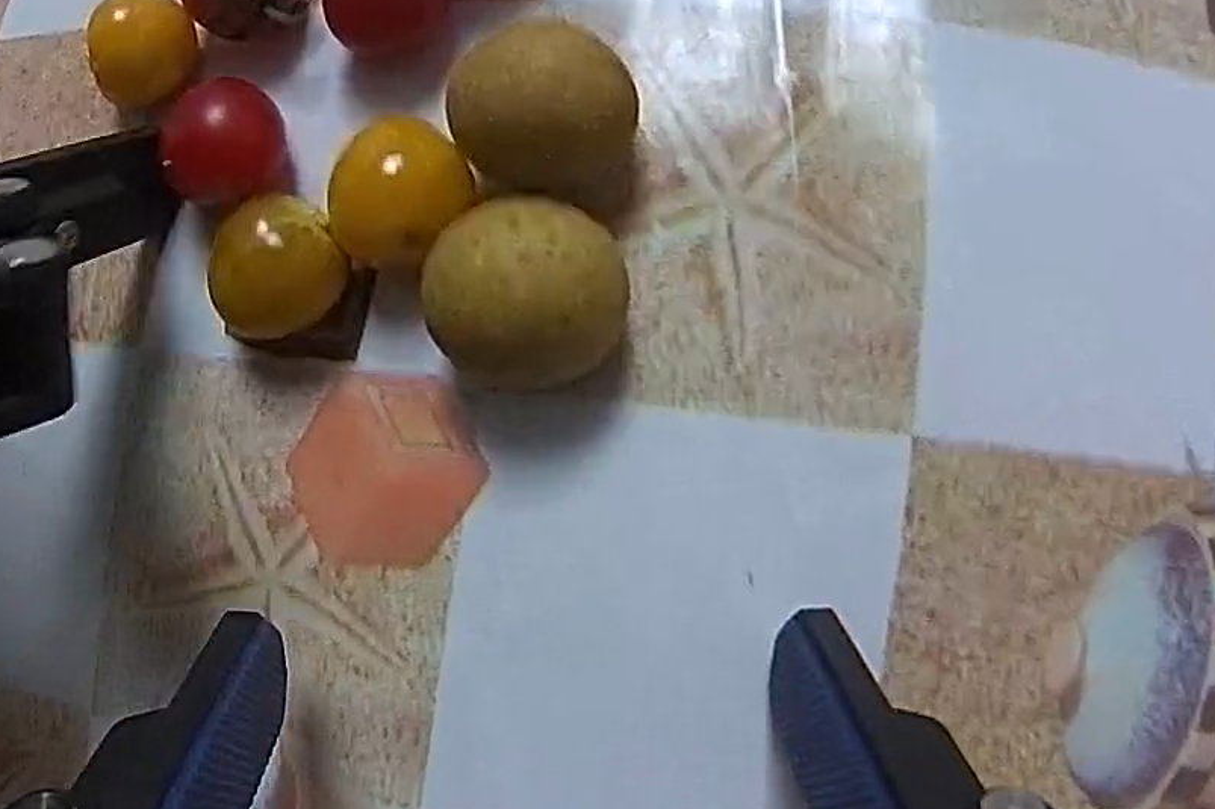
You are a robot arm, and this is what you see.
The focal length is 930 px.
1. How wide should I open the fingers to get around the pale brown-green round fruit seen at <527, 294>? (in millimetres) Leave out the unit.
27
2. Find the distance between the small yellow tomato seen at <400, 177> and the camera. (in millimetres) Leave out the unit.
127
